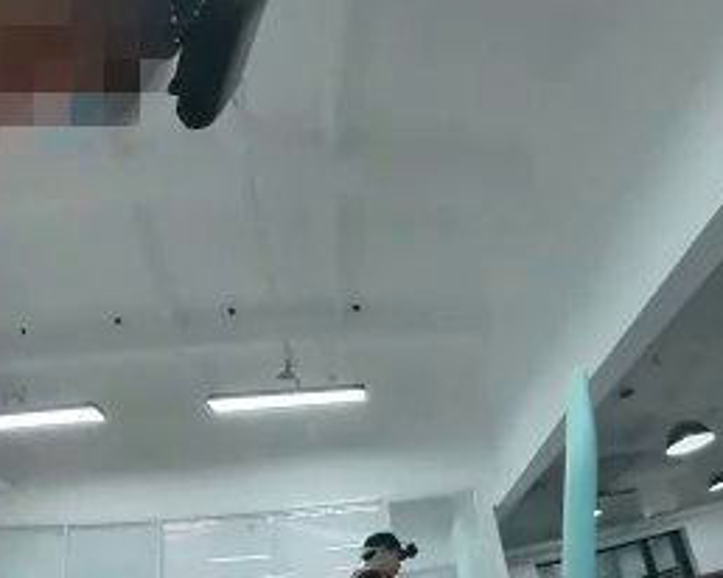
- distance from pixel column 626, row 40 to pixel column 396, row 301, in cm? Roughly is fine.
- About 263 cm.
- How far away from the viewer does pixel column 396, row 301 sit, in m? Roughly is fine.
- About 3.85 m.
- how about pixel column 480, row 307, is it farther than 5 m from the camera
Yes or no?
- No.
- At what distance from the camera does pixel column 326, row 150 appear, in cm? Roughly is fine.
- About 294 cm.
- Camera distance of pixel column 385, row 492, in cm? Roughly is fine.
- About 391 cm.
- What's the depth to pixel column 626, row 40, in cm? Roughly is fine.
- About 187 cm.
